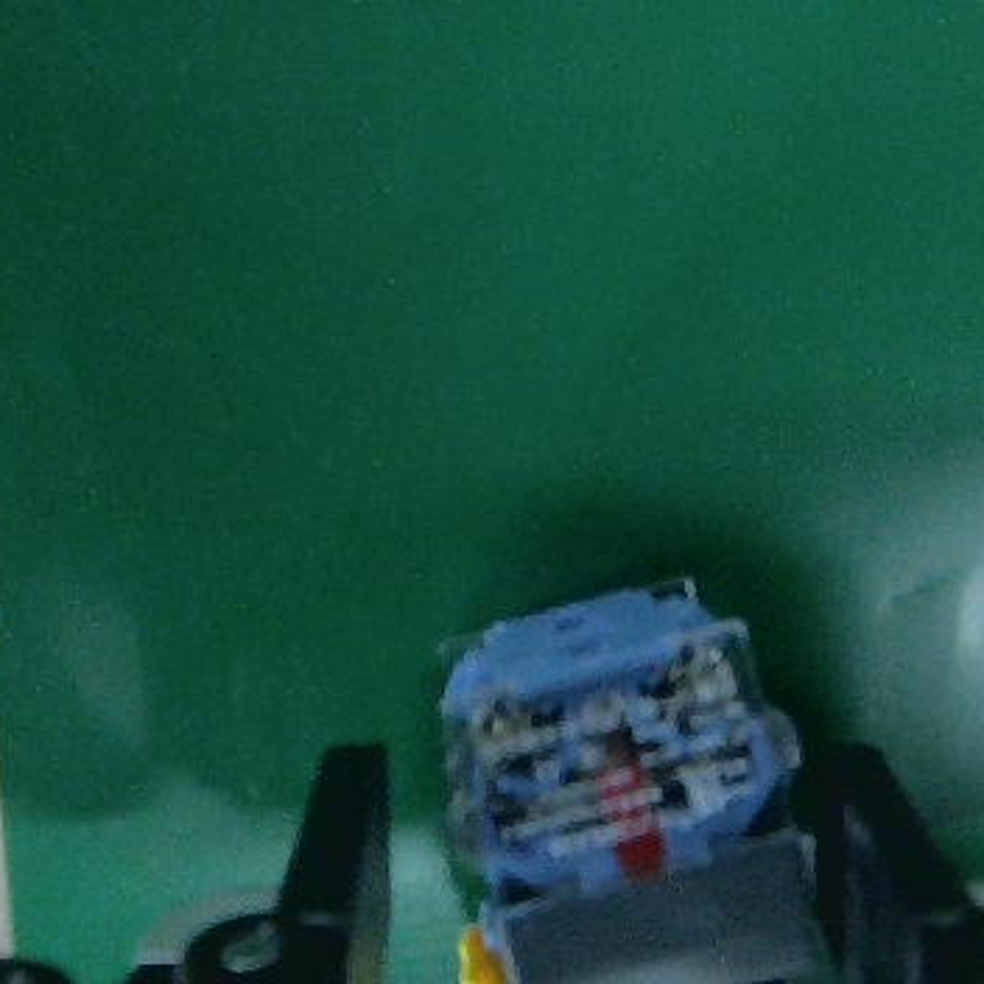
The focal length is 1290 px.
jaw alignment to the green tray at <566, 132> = left by 0.006m, up by 0.083m
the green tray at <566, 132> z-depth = 0.151m
